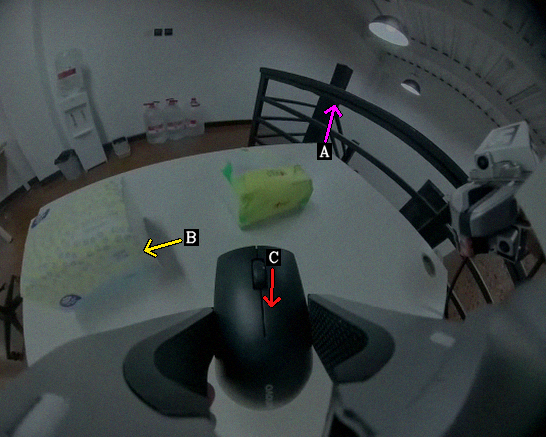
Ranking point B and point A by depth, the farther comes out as point A.
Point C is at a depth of 7.4 cm.
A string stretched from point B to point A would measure 213.4 cm.
